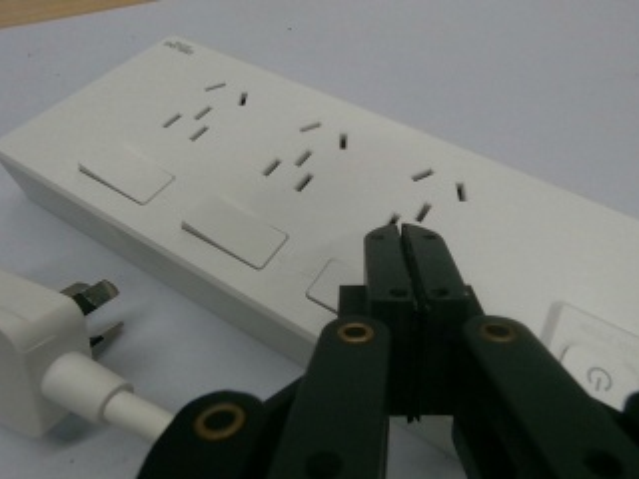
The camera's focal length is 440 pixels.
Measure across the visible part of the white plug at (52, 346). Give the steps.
Physical span ≈ 3.3 cm
Endpoints: (49, 428), (54, 293)
Span in pixels = √((54 − 49)² + (428 − 293)²) = 135 px
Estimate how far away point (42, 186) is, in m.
0.140
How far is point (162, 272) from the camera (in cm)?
13.6
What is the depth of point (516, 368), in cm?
6.4
